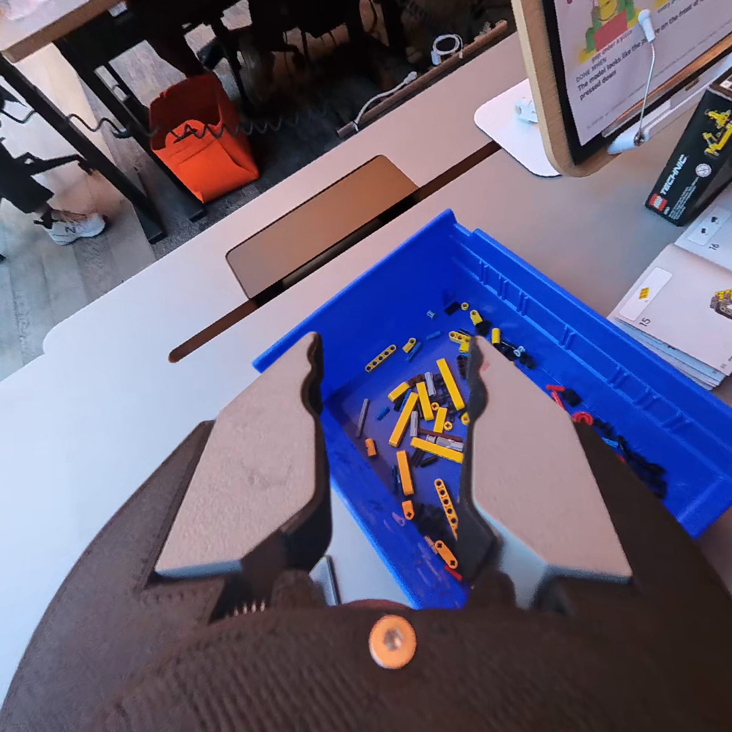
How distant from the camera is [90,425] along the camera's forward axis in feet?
1.57

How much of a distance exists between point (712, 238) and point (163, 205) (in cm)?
205.8

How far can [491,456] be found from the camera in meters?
0.08

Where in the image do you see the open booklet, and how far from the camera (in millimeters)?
(713, 296), 302 millimeters

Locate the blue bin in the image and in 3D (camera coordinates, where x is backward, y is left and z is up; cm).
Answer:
(584, 351), at (-28.1, -16.9, 1.1)

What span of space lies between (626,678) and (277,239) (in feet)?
1.77

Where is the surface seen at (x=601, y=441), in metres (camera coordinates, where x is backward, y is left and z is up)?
(-0.081, -0.053, -0.017)

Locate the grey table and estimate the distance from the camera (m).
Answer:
(87, 436), 0.472 m

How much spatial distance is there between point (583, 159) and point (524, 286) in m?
0.15

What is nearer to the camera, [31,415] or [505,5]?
[31,415]

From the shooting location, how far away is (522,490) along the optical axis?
0.236 feet

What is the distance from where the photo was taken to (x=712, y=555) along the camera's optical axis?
25.8 centimetres

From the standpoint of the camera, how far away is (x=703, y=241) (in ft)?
1.14

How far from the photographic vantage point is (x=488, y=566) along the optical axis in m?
0.07

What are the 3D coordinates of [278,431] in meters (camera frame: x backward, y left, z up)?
(-0.090, 0.019, -0.015)

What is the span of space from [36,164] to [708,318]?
8.972 feet

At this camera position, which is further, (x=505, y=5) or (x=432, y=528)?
(x=505, y=5)

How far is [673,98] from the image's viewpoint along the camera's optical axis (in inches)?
13.69

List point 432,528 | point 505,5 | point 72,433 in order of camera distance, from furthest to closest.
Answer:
point 505,5 > point 72,433 > point 432,528

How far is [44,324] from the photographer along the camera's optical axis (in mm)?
1751
